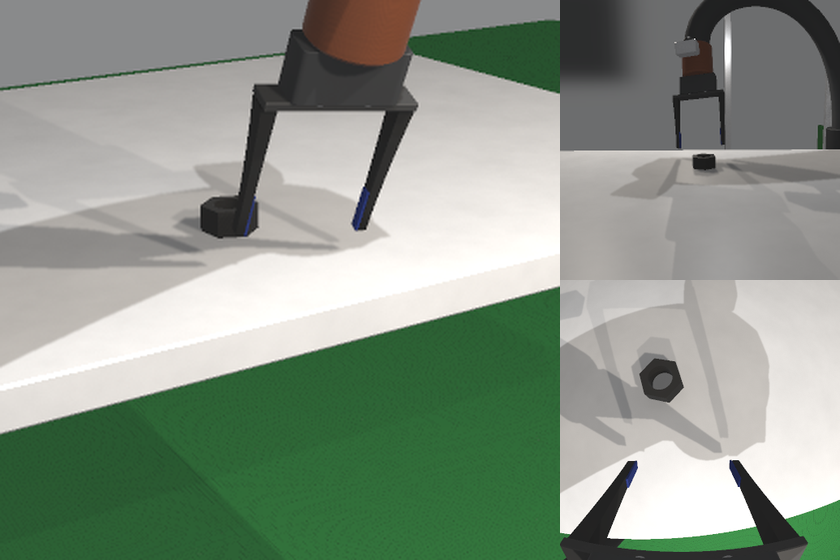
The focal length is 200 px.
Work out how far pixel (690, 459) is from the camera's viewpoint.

About 19.6 centimeters from the camera.

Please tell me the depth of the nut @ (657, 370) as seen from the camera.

That's 19.6 centimeters.

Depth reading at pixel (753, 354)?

It's about 20.9 centimeters away.

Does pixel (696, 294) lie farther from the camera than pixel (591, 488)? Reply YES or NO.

YES

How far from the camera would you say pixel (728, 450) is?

Roughly 19.6 centimeters.

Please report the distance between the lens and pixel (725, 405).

Maybe 20.2 centimeters.

